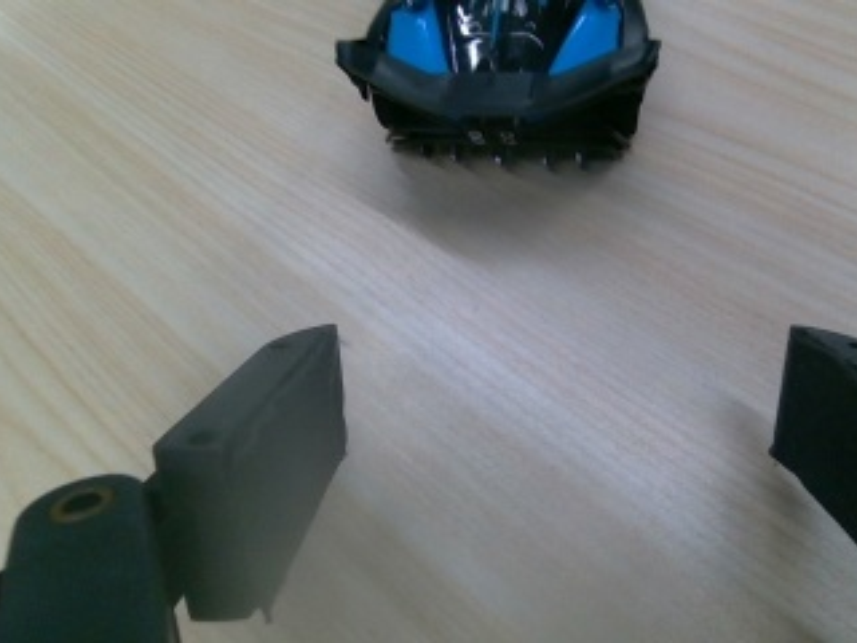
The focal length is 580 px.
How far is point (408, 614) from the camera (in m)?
0.10
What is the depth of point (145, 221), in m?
0.15
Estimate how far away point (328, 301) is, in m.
0.14
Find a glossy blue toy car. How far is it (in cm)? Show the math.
Pixel: (502, 79)
Edge pixels: (354, 80), (646, 80)
Size in pixels = 646 − 354 = 292 px
True size ≈ 6.1 cm
Distance from the camera = focal length × true size / size in pixels = 580 × 6.1 / 292 = 12.1 cm
